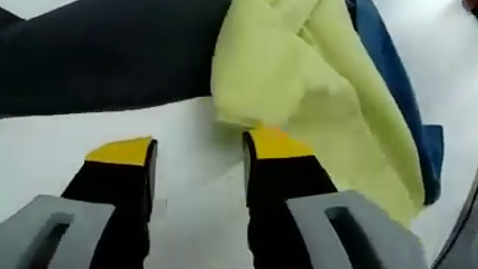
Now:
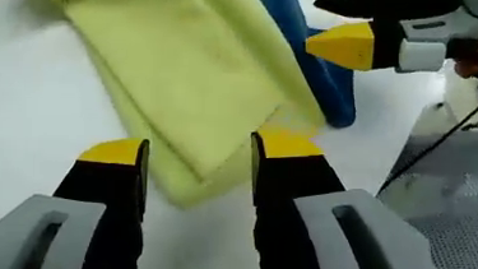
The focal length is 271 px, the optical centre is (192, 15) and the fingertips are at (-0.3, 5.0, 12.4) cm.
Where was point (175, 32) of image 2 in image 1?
[349, 153]
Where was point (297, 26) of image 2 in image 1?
[419, 128]
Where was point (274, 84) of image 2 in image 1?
[399, 180]
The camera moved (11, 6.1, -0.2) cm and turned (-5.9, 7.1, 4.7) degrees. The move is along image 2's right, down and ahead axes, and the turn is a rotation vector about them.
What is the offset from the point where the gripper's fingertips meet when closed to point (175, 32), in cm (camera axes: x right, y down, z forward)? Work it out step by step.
Match in image 1: (349, 153)
Lens distortion: too large to triangulate
Depth by eye ≈ 17.4 cm
Right of the camera = (x - centre x) × depth / focal length = (175 - 192) × 17.4 / 271 = -1.1 cm
Down from the camera = (y - centre y) × depth / focal length = (32 - 15) × 17.4 / 271 = 1.1 cm
Offset = (right, down, depth) - fingertips = (-1.1, 1.1, 17.4) - (-0.3, 5.0, 12.4) = (-0.8, -3.9, 5.0) cm
Between the fingers? no
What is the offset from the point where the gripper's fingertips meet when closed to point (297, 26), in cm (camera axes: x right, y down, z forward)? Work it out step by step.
Match in image 1: (419, 128)
Lens distortion: too large to triangulate
Depth by eye ≈ 20.7 cm
Right of the camera ≈ 8.4 cm
Down from the camera ≈ 0.8 cm
Offset = (right, down, depth) - fingertips = (8.4, 0.8, 20.7) - (-0.3, 5.0, 12.4) = (8.7, -4.2, 8.3) cm
Between the fingers? no
